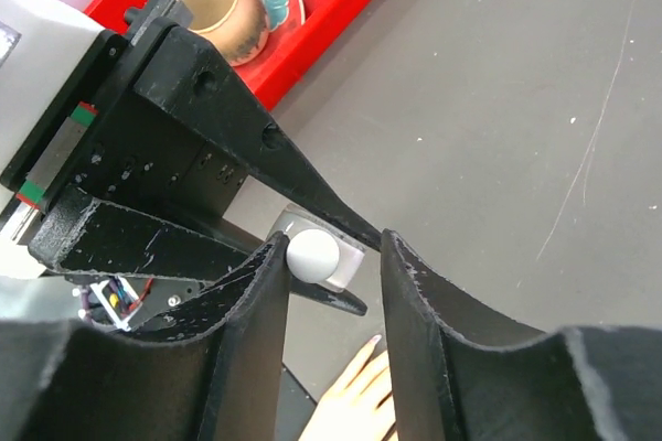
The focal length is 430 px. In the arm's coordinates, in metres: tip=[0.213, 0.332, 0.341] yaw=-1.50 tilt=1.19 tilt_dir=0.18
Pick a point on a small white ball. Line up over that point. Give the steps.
Small white ball: at (315, 250)
Spot straight below the gripper: (336, 238)
Error right in the picture: about -0.001 m
Error up in the picture: about -0.007 m
Picture right, in the arm's axes = (cos(yaw), sin(yaw)) = (cos(-1.50), sin(-1.50)) = (0.071, -0.997)
Picture up, in the arm's axes = (-sin(yaw), cos(yaw)) = (0.997, 0.071)
Move = error right * picture right + error up * picture up = -0.001 * (0.071, -0.997) + (-0.007) * (0.997, 0.071) = (-0.007, 0.001) m
New position = tip + move = (0.213, 0.332) + (-0.007, 0.001) = (0.206, 0.333) m
Distance to move = sqrt((-0.007)^2 + 0.001^2) = 0.007 m
Lined up to begin with (within 0.02 m)? 0.007 < 0.02, so yes
